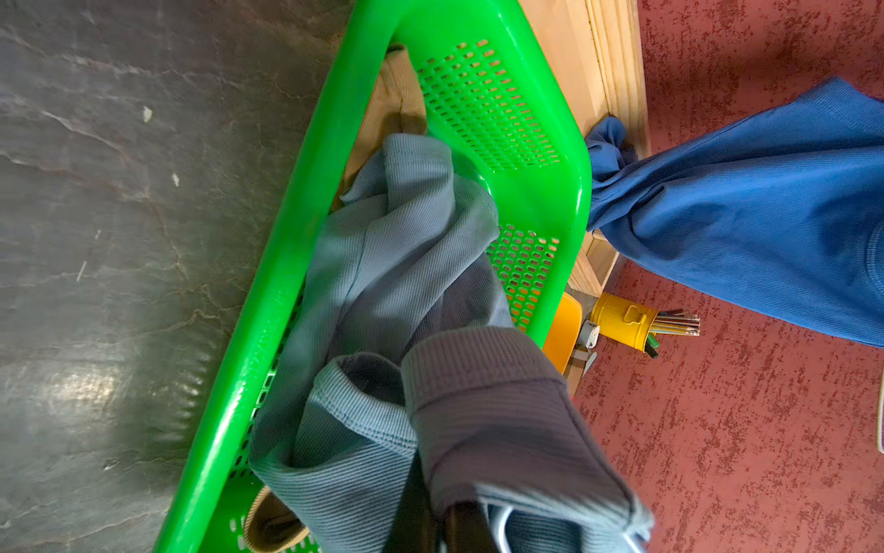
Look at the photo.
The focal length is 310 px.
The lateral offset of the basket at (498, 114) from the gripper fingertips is 2in to the right.
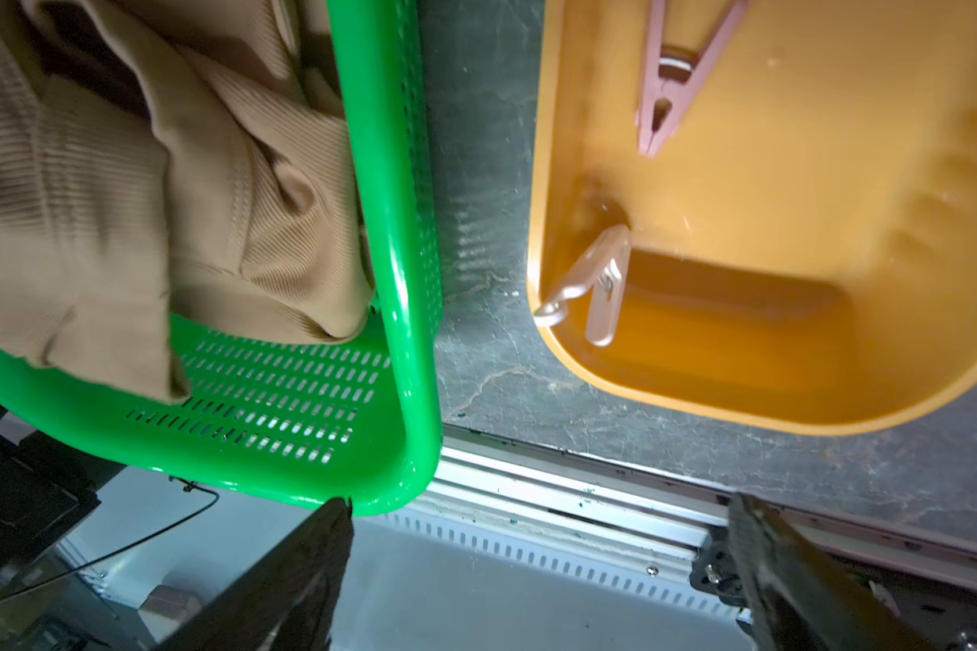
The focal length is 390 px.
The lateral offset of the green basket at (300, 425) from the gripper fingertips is 5in to the left.
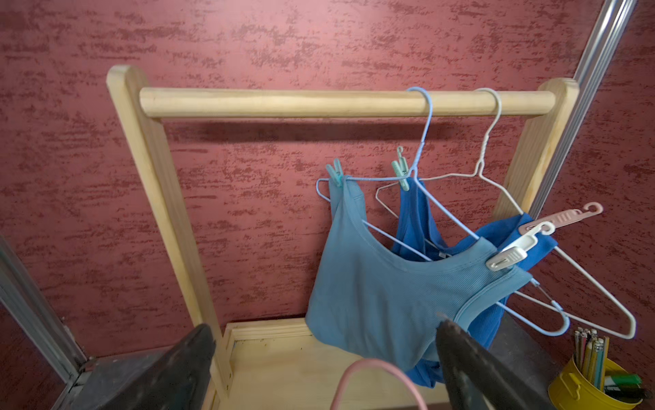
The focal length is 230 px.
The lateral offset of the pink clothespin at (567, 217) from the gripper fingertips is 11in to the right.
